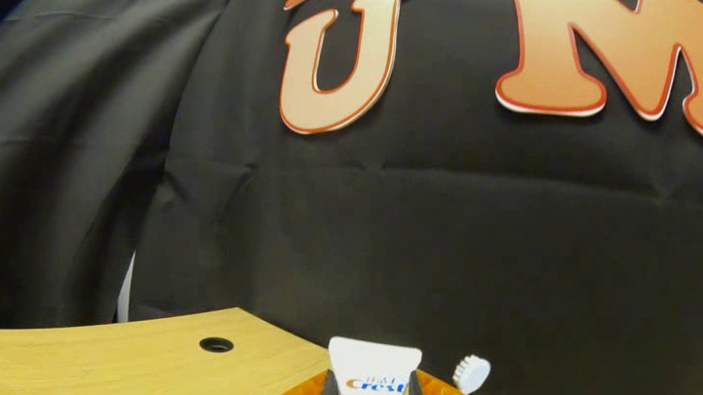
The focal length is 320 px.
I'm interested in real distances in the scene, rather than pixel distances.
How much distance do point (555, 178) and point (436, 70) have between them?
20.7 centimetres

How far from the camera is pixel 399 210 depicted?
0.376 m

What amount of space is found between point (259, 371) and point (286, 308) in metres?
0.161

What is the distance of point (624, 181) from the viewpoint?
0.699ft

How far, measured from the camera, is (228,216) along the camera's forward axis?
606 millimetres

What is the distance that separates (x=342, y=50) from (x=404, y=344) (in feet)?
1.681

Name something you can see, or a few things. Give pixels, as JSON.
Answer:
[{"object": "toothbrush", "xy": [472, 372]}]

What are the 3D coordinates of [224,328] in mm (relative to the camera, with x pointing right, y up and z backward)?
(-231, -252, -473)

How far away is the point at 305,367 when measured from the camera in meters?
0.373

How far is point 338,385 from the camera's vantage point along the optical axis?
4.86 inches

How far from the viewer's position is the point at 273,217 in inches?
20.97

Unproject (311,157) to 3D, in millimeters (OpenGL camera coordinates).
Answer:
(-63, 72, -482)

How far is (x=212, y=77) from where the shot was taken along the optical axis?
25.57 inches

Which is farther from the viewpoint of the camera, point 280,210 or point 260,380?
point 280,210

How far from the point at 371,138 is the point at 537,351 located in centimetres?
35.9

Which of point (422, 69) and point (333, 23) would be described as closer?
point (422, 69)

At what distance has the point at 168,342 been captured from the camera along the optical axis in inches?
14.75

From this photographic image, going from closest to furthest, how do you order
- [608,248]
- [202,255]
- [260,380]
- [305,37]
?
1. [608,248]
2. [260,380]
3. [305,37]
4. [202,255]
